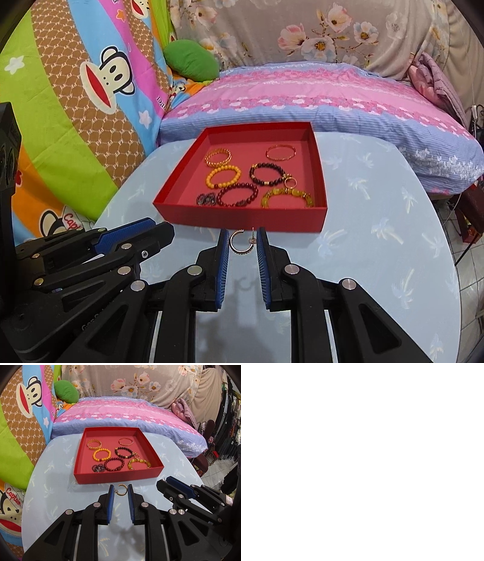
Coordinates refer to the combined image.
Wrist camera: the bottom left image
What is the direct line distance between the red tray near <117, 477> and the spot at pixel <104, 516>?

about 168mm

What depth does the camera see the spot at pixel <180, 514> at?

about 58mm

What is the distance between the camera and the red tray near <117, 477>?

about 236mm

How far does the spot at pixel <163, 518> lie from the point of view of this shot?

about 63mm

